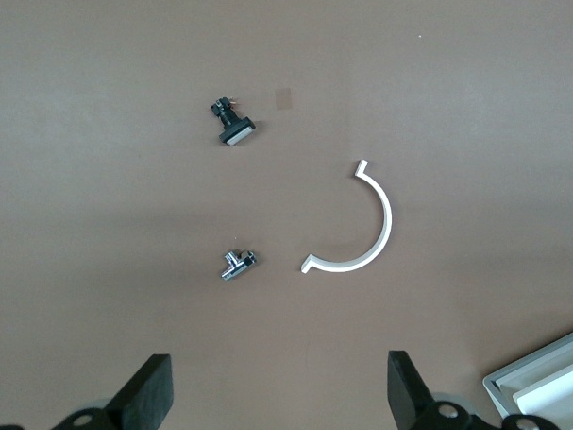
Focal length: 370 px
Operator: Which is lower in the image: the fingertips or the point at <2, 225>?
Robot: the fingertips
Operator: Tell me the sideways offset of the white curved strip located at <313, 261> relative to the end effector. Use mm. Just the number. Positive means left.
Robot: -23
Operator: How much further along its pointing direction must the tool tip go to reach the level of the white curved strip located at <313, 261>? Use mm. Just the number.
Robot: 407
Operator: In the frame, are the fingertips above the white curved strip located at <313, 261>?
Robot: no
